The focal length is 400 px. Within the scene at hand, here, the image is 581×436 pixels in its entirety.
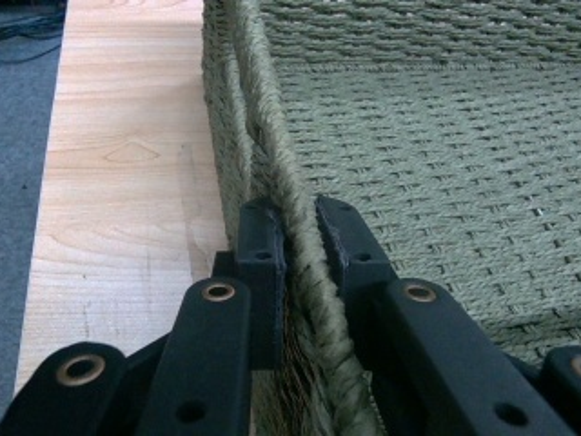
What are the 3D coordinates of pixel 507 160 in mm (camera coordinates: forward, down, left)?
(267, -37, -140)

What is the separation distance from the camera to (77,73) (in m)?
0.257

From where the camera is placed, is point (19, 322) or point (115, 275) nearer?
point (115, 275)

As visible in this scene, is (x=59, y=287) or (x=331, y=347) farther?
(x=59, y=287)

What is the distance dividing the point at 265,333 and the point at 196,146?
0.591ft

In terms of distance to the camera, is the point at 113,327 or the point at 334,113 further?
the point at 334,113

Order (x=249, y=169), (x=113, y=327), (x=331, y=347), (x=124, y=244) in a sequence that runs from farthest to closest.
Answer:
1. (x=124, y=244)
2. (x=113, y=327)
3. (x=249, y=169)
4. (x=331, y=347)

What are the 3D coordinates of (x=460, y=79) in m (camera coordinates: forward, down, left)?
(0.300, -0.102, -0.124)

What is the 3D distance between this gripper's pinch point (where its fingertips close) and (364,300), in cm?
3.7

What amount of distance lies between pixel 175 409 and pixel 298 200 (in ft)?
0.193

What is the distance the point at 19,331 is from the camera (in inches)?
27.53

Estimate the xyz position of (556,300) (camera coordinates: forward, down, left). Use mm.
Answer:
(215, 43, -137)

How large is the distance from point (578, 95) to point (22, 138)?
109.3cm

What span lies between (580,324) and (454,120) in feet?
0.462

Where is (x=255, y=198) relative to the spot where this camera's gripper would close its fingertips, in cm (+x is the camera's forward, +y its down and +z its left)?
(1.3, -1.4, 1.2)

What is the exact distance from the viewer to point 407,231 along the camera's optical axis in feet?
0.723

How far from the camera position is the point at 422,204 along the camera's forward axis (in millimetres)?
233

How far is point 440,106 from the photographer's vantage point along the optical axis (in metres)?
0.281

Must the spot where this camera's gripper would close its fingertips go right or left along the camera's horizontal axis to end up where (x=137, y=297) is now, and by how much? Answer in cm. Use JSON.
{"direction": "left", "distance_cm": 7.3}

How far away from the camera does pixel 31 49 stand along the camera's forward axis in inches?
43.92

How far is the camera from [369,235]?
0.091 metres

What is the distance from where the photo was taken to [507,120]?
287 millimetres

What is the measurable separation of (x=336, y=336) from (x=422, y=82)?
25.9cm

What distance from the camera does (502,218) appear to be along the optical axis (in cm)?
23.8

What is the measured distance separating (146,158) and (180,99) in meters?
0.056

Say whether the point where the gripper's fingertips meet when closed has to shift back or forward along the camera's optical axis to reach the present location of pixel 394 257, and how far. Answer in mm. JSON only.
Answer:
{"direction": "forward", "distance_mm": 96}

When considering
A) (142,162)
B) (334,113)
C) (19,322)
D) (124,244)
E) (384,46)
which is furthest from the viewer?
(19,322)
